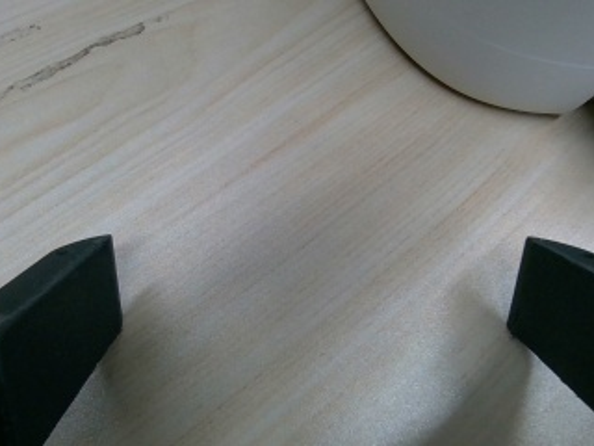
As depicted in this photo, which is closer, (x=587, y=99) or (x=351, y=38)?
(x=587, y=99)

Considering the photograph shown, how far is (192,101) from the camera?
12.8 centimetres

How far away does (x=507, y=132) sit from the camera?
127 mm

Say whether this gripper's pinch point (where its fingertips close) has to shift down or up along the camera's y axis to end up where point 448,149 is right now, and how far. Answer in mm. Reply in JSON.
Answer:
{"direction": "up", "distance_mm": 30}

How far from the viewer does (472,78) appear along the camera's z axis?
0.12 meters

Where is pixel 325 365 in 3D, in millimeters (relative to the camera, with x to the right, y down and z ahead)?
(7, 33, 95)

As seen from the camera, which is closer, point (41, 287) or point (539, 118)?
point (41, 287)

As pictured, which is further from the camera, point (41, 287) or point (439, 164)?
point (439, 164)

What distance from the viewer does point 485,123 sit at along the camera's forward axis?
0.13 meters

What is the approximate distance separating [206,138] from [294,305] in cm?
5.8

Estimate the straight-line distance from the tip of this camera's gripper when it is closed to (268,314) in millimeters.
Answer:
24

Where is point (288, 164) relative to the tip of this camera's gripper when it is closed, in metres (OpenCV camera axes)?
(-0.007, -0.025, 0.005)

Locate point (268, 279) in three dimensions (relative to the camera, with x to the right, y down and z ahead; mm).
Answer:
(-8, 15, 103)

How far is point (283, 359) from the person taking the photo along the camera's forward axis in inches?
3.74

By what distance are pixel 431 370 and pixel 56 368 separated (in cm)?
7.8

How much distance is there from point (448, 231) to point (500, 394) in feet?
0.14

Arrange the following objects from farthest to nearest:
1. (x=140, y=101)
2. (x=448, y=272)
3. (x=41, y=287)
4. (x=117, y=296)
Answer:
1. (x=140, y=101)
2. (x=448, y=272)
3. (x=117, y=296)
4. (x=41, y=287)

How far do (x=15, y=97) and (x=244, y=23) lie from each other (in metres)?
0.08

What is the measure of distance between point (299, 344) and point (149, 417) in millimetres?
38

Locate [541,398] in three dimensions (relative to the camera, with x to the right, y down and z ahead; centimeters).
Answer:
(5.5, 4.0, 9.4)

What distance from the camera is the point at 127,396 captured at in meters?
0.09

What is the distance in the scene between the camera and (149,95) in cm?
12.9

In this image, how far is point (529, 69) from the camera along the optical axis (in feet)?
0.37

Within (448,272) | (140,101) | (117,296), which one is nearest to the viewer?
(117,296)

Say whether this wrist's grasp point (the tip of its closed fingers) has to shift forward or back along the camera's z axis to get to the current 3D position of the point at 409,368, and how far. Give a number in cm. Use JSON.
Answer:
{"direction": "back", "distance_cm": 1.9}

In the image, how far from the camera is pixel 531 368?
96 millimetres

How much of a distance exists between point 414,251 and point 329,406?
0.146 ft
